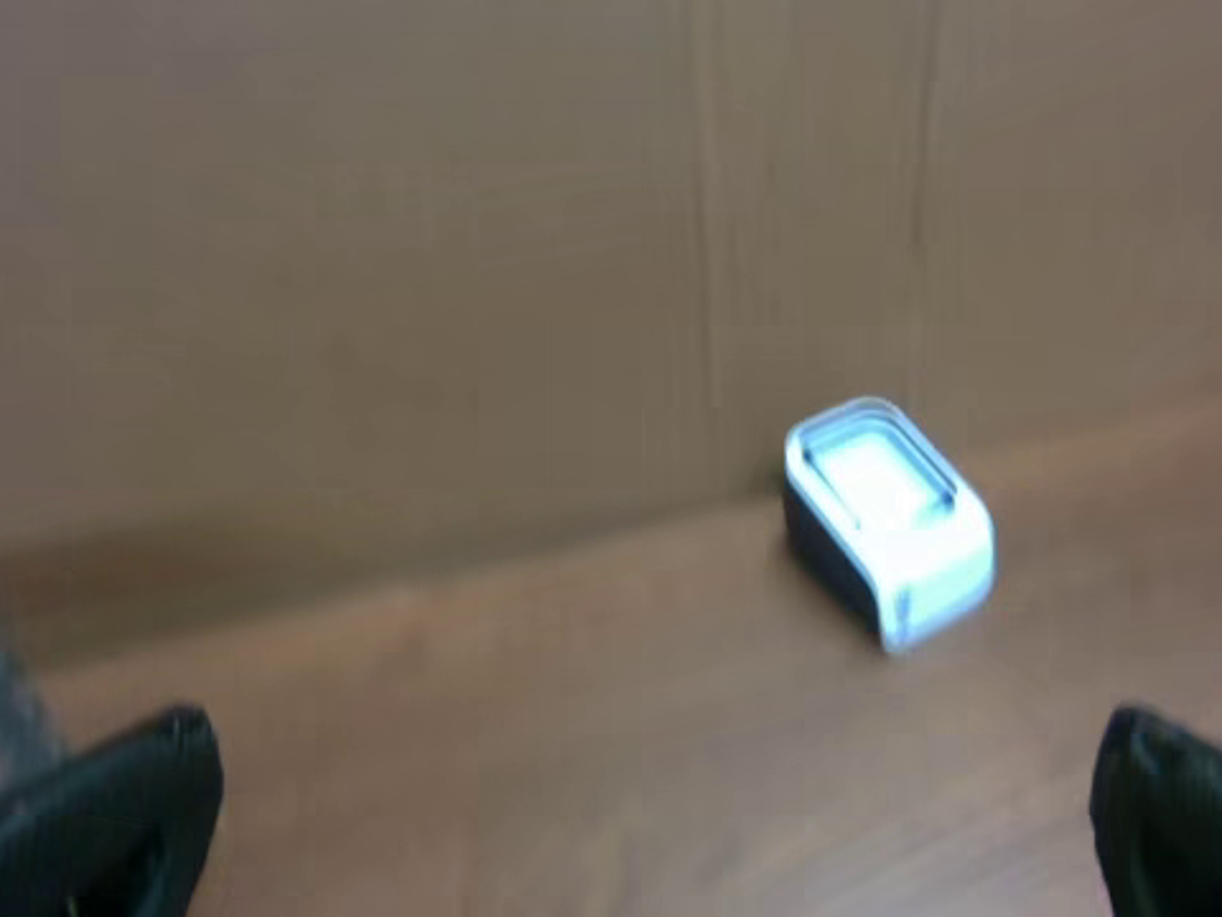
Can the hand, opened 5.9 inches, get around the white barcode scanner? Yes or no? yes
